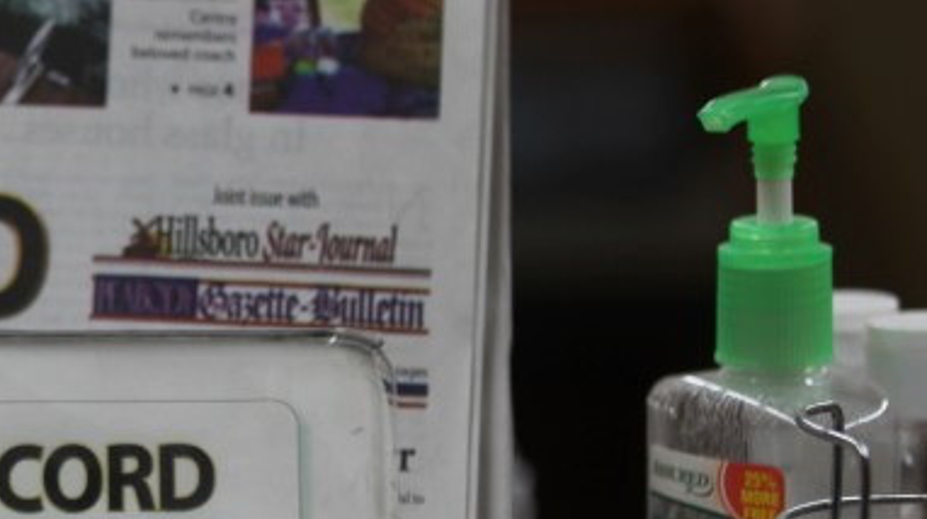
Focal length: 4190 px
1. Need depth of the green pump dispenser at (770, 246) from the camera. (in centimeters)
91.8
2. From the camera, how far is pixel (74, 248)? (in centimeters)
95.5
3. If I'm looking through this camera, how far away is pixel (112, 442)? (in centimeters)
86.3
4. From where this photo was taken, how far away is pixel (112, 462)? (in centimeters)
86.3
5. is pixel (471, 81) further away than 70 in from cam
No.
